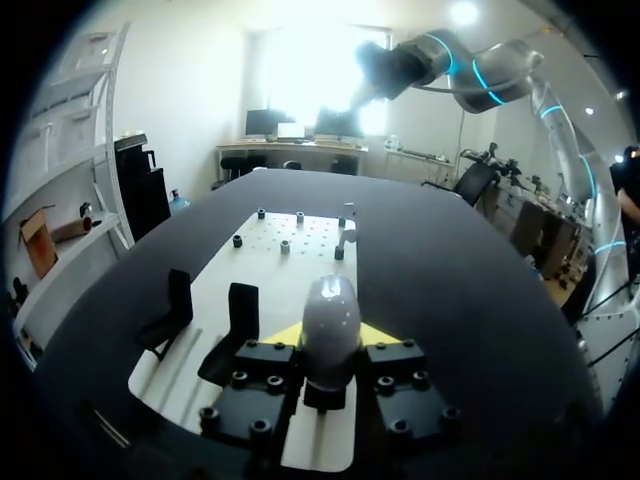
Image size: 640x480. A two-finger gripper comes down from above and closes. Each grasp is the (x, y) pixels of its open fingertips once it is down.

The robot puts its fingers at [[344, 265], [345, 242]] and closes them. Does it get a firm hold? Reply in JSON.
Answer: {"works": true}

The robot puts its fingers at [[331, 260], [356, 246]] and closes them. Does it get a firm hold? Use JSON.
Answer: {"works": true}

